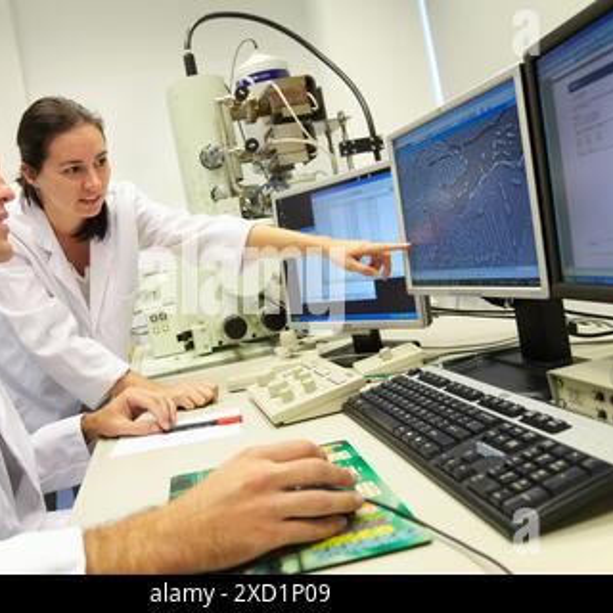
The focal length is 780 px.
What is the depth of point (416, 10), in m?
2.455
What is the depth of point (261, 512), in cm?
73.0
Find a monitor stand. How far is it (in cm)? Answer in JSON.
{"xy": [529, 351], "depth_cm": 110.8}
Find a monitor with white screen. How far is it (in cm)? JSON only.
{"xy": [334, 282], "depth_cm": 150.7}
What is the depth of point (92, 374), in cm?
141.7
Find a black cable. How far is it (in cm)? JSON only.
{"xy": [299, 41], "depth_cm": 217.4}
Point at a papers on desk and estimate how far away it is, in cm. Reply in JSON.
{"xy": [184, 433], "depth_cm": 114.9}
